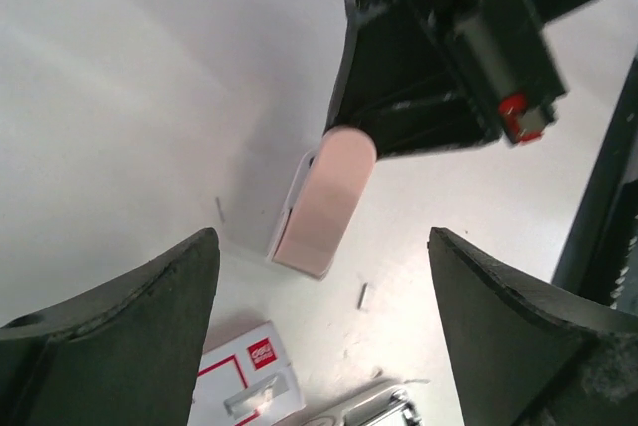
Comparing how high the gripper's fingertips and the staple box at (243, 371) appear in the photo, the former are higher.
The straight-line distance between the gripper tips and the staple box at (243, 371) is 2.8 inches.
